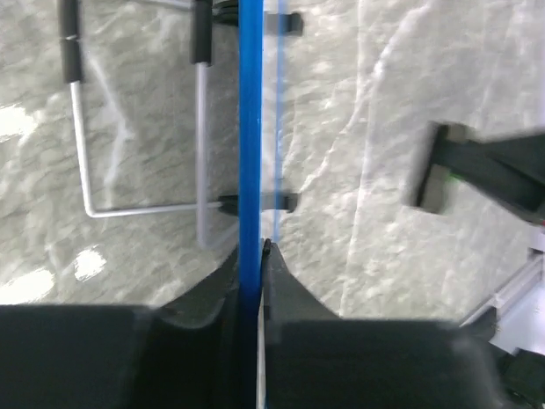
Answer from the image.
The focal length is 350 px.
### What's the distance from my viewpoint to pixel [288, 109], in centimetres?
31.8 centimeters

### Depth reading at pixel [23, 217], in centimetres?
22.7 centimeters

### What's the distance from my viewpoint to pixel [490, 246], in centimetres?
58.1 centimeters

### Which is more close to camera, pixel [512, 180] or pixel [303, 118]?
pixel [512, 180]

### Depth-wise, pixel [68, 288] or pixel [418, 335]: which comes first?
pixel [418, 335]

